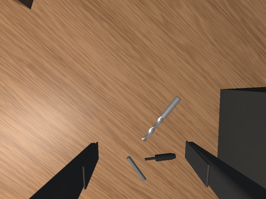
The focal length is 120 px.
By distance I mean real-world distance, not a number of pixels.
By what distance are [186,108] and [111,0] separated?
0.199 metres

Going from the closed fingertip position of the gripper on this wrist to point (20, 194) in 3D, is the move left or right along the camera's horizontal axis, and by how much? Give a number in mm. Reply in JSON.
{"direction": "left", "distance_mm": 209}

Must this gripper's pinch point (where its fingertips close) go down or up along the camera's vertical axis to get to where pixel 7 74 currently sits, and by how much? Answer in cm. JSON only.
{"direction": "up", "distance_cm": 8.4}

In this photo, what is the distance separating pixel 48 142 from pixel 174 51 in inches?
9.99

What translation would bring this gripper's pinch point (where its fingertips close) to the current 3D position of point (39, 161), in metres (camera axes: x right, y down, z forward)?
(-0.170, 0.062, 0.104)

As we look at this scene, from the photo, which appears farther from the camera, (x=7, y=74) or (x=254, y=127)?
(x=7, y=74)

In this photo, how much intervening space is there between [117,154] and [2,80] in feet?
0.715

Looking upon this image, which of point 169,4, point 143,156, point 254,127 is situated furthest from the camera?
point 143,156

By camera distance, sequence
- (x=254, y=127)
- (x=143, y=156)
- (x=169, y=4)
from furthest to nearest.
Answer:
(x=143, y=156), (x=169, y=4), (x=254, y=127)

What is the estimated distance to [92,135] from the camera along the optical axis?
0.207m

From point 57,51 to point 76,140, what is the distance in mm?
145

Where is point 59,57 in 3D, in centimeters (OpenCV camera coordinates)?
(-11.3, -6.5, 19.0)

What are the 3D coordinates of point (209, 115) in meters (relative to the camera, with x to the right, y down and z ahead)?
(0.126, 0.026, 0.203)

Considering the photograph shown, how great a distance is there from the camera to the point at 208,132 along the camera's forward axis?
0.677ft

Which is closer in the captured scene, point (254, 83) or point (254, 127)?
point (254, 127)

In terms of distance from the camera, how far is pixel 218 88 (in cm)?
19.7

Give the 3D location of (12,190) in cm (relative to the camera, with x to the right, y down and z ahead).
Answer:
(-21.4, 16.2, 22.0)

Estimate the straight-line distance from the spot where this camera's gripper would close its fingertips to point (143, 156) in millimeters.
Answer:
116

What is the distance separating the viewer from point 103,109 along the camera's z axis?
0.658 feet

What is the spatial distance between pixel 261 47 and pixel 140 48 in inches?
7.31

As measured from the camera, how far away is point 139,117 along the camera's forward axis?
0.203 m

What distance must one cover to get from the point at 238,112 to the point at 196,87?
0.209 feet

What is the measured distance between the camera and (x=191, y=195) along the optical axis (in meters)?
0.223

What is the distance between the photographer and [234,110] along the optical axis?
6.74 inches

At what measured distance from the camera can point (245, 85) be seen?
7.72 inches

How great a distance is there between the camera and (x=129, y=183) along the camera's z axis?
8.62 inches
